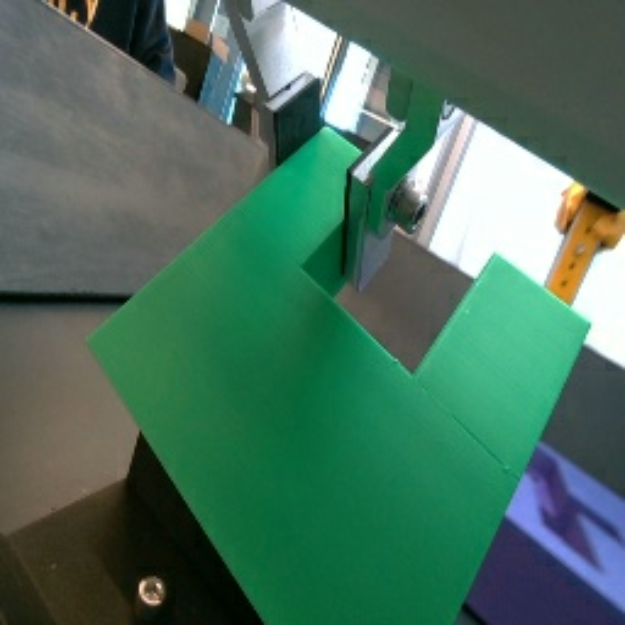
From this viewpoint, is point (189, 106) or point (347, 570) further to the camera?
point (189, 106)

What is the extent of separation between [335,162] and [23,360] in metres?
0.20

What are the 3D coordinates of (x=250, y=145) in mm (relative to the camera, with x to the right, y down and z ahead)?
(-87, -196, 595)

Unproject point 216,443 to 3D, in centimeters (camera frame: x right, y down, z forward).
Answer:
(-2.1, 2.4, 9.1)

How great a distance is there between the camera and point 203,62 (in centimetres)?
279.5

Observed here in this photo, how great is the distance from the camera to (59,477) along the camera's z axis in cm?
17.0

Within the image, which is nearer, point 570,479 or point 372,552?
point 372,552

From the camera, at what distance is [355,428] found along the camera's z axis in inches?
3.63

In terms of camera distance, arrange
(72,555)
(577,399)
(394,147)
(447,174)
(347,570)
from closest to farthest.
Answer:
(347,570)
(394,147)
(72,555)
(577,399)
(447,174)

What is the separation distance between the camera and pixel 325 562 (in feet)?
0.26

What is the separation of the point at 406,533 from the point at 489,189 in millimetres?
679

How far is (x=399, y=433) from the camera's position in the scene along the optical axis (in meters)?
0.09

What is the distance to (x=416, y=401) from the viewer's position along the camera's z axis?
9.5 cm

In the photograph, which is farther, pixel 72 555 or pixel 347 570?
pixel 72 555

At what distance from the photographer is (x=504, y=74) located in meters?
0.06

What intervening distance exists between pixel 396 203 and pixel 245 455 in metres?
0.07

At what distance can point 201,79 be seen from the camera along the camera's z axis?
2.80 meters

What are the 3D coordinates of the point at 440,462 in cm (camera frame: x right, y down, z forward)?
(3.1, 2.6, 8.8)

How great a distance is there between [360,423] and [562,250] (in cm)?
54.2

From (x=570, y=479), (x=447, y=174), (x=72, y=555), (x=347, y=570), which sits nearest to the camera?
(x=347, y=570)

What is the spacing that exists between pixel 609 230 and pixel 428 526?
547mm

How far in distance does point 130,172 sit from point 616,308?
647mm

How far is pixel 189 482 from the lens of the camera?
88 mm
